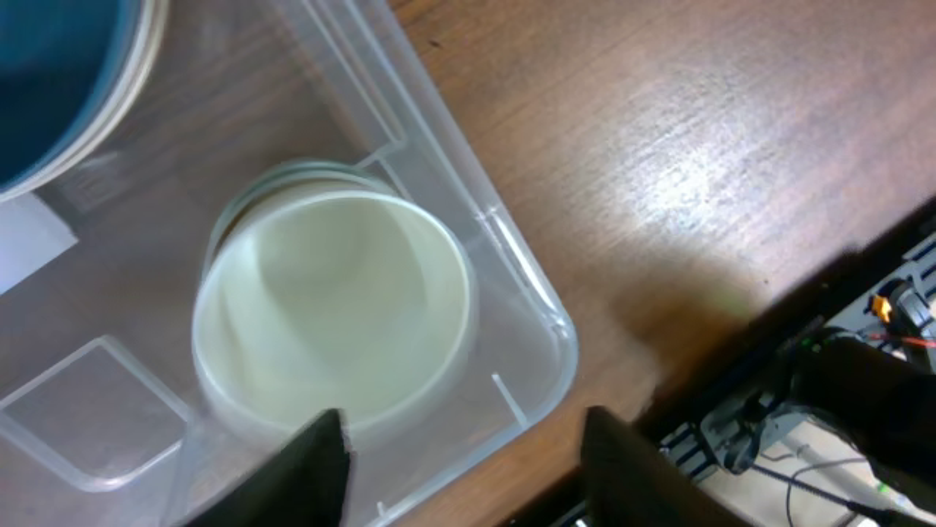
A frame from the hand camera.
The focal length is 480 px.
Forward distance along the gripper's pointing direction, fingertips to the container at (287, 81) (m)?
Still 0.178 m.
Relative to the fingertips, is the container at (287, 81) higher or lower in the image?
The container at (287, 81) is higher in the image.
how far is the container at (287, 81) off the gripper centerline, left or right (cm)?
Close to 8.9 cm left.
